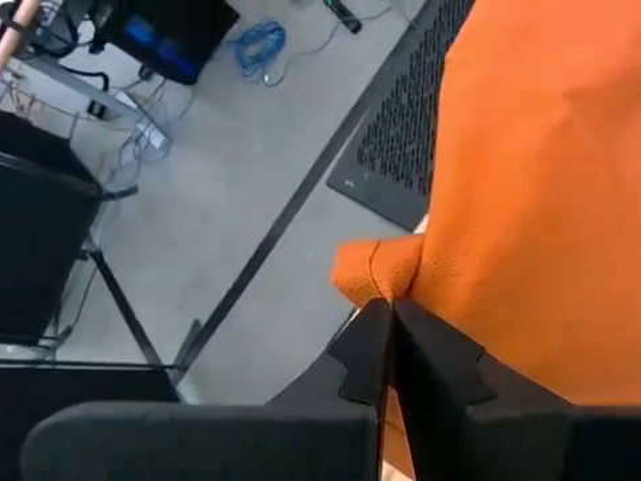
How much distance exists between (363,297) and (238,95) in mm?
2109

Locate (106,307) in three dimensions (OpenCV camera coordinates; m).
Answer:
(-1.082, 0.343, 2.263)

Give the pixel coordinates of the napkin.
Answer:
(602, 187)

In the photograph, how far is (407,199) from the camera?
743mm

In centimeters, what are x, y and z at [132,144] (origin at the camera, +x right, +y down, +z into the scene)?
(-104.9, -53.6, 250.8)

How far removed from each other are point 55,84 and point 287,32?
173.3cm

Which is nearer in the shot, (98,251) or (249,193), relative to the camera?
(249,193)

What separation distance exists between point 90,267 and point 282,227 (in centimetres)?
136.2

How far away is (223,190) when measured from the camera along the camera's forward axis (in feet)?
6.414

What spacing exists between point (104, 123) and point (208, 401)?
192.7 centimetres

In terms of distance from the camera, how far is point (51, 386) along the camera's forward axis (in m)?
1.405

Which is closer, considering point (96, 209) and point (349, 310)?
point (349, 310)

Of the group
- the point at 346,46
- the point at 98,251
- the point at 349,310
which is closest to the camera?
the point at 349,310

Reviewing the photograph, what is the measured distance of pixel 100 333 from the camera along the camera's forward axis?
224.2 centimetres

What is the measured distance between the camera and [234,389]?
5.363 ft

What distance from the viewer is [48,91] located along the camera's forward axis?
2850 mm

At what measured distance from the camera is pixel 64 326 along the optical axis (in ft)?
8.037

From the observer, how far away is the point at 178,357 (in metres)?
1.859
